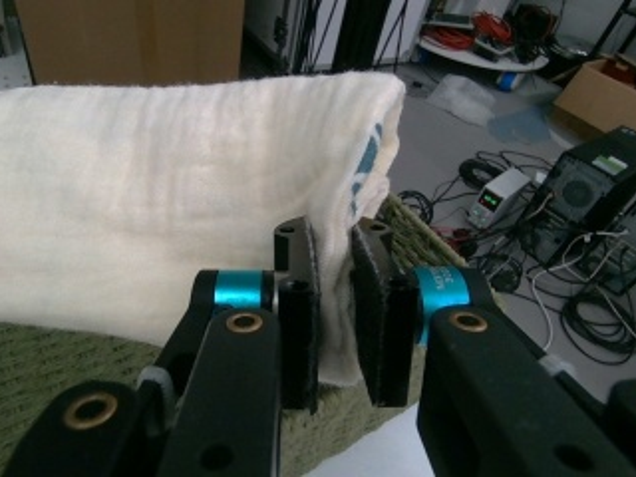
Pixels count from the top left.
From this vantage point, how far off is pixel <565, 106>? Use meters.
2.21 m
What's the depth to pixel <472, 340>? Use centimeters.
7 cm
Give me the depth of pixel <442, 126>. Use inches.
82 in
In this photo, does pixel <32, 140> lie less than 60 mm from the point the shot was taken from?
no
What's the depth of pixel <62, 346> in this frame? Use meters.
0.28 m
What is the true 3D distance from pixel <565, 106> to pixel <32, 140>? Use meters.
2.53 m
